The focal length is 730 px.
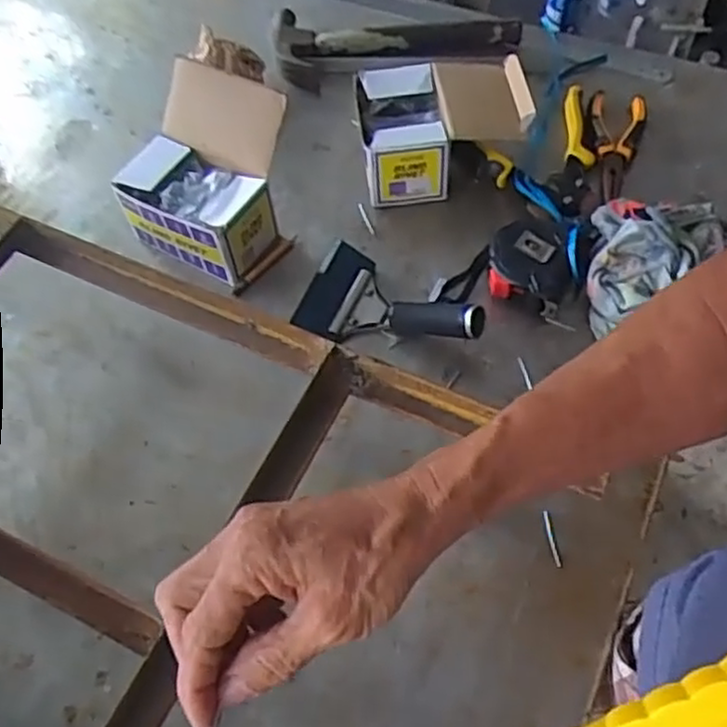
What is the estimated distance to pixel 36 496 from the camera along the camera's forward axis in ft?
2.033

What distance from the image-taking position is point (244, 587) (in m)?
0.311

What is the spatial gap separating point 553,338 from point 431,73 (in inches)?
11.44

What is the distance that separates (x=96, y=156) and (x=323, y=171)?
0.257 m

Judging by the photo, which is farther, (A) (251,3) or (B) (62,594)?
(A) (251,3)

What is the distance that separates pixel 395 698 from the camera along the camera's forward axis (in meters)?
0.513

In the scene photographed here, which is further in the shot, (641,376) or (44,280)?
(44,280)

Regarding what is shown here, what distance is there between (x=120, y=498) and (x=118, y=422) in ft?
0.238

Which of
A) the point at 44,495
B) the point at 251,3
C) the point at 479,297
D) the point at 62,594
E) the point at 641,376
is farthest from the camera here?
the point at 251,3

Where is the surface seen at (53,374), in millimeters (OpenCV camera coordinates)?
(-288, 10, 682)

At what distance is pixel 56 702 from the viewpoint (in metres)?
0.537

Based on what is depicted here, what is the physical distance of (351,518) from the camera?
32.4 cm

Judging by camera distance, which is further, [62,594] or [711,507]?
[711,507]

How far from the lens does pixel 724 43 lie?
1098 mm

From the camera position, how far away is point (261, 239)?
0.710 meters

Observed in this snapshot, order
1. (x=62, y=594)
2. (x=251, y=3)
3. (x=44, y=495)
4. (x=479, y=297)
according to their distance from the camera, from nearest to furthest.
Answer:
(x=62, y=594), (x=44, y=495), (x=479, y=297), (x=251, y=3)

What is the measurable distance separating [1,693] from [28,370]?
0.281m

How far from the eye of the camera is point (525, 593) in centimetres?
55.5

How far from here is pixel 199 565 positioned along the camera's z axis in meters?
0.337

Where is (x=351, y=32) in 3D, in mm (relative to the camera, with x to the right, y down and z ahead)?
(-14, -387, 857)

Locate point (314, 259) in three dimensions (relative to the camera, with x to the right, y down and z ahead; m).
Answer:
(-0.049, -0.105, 0.743)

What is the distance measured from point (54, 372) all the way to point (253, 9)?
546 millimetres

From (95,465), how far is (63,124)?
0.434 m
